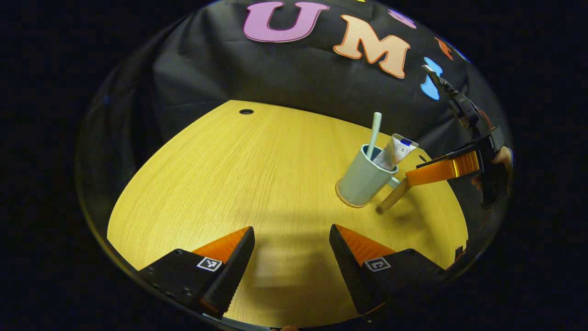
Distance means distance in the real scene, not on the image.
Going straight from the point at (409, 149) to the point at (199, 105) covers 761 millimeters.
In the depth comparison of the point at (309, 216) and the point at (189, 120), the closer one is the point at (309, 216).
Relative to the point at (388, 160), the point at (399, 86) is further back by 234 millimeters.
The point at (199, 105) has a depth from the camera of 516 millimeters.
From the point at (357, 92) to the point at (399, 86) it is 226 millimeters.
